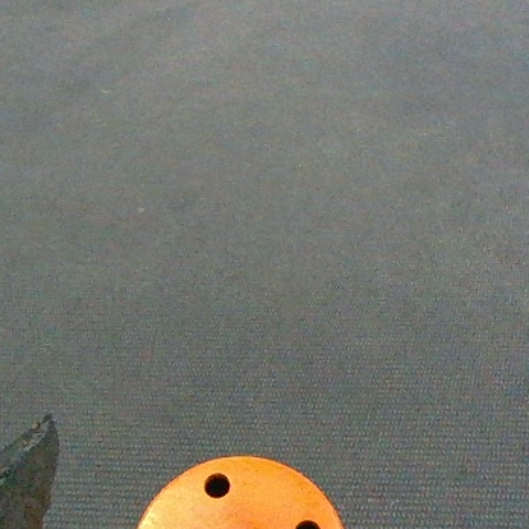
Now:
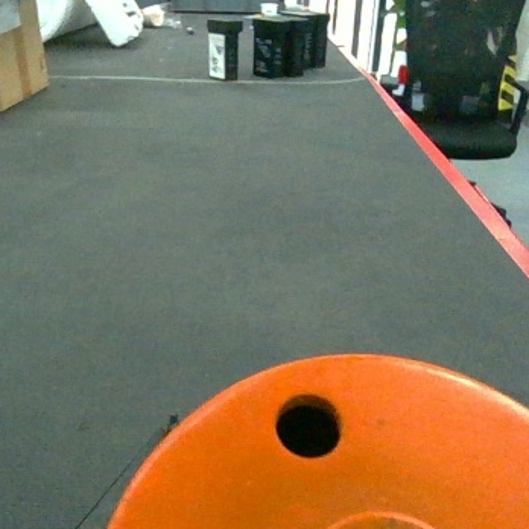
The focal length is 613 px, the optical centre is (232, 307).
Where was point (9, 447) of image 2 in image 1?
out of view
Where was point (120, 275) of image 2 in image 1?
[245, 201]
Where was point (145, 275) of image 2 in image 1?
[288, 200]
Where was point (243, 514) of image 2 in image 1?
moved
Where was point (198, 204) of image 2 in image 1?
[333, 53]
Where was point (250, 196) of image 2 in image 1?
[411, 37]
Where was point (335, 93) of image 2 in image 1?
out of view
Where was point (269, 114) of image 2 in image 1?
out of view
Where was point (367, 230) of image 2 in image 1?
out of view
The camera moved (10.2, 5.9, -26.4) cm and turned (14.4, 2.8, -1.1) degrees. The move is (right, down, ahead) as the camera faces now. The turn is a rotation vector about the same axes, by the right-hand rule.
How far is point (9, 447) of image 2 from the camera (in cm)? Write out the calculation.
Match in image 1: out of view, so can't triangulate
Depth by eye ≈ 40.3 cm
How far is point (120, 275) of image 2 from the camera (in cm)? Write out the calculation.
Match in image 1: (245, 201)
Lens distortion: small
With the camera's turn undone = (245, 201) rotated by (-14.4, -2.8, 1.1) degrees = (215, 356)
Shift in x = 215 − 120 = 95 px
Pixels from centre = 215 − 232 = -17 px
Depth = (focal length × move right − pixels from centre × move ahead) / shift = (613 × 10.2 − (-17) × (-26.4)) / 95 = (6252.6 − 448.8) / 95 = 5803.8 / 95 = 61.1 cm
